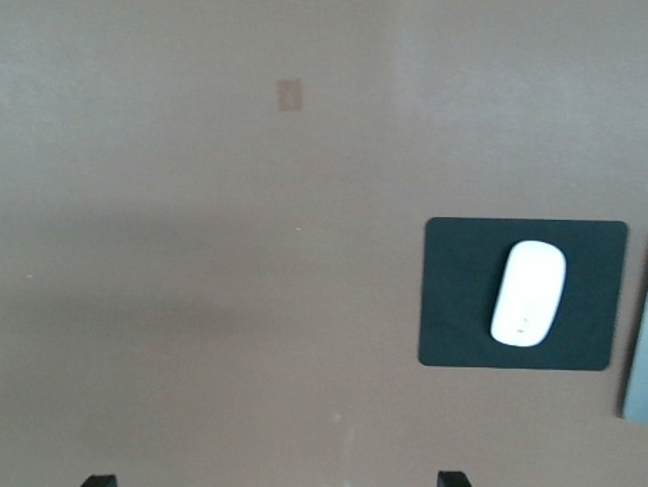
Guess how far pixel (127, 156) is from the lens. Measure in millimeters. In camera coordinates, pixel (127, 156) has a depth of 560 mm.
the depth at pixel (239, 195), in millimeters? Pixel (239, 195) is at a depth of 563 mm.
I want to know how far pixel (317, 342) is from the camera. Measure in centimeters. In this image, the depth of pixel (317, 342) is roughly 58.8 cm.
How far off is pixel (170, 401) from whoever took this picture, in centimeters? Pixel (170, 401) sits 60.7 cm from the camera.
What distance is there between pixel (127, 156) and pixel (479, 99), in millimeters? The direct distance between pixel (127, 156) and pixel (479, 99) works out to 359 mm.
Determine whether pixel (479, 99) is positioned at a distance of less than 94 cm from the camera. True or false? true
